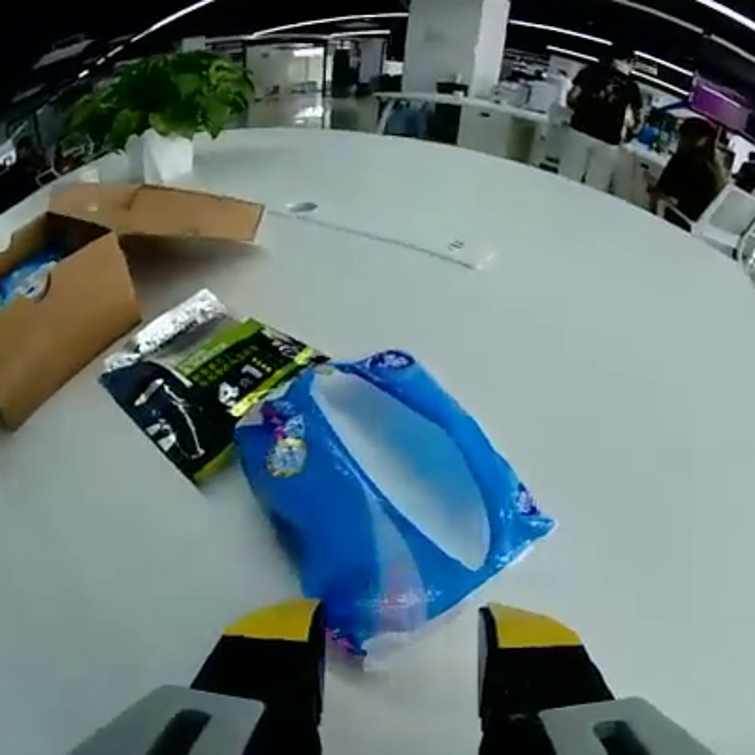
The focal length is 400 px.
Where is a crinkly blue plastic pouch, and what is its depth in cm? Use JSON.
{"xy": [396, 507], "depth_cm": 13.9}
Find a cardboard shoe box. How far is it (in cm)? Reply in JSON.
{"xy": [91, 311], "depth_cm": 23.2}
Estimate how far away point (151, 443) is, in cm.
21.1
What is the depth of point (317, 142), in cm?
80.1
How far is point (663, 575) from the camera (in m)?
0.176
